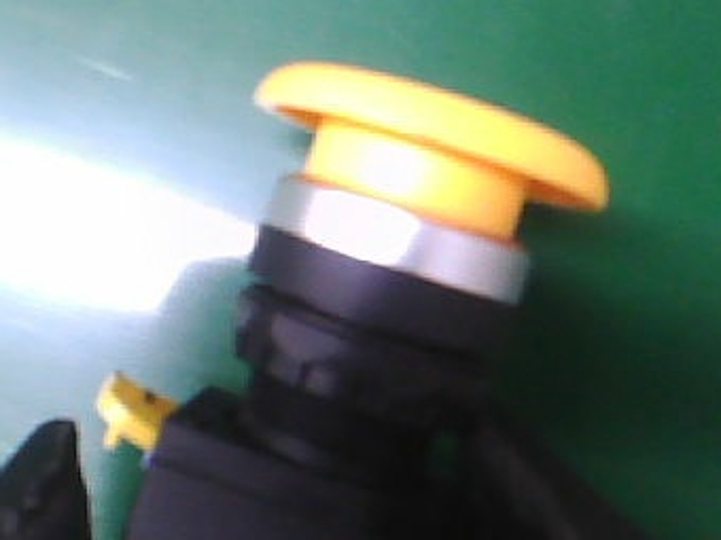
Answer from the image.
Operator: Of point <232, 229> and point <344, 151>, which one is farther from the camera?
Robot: point <232, 229>
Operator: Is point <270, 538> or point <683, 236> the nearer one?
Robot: point <270, 538>
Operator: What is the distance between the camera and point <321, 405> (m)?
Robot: 0.10 m
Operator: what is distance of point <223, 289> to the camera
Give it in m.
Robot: 0.15 m
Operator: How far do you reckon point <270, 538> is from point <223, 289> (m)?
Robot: 0.05 m
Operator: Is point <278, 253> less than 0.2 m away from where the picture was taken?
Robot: yes
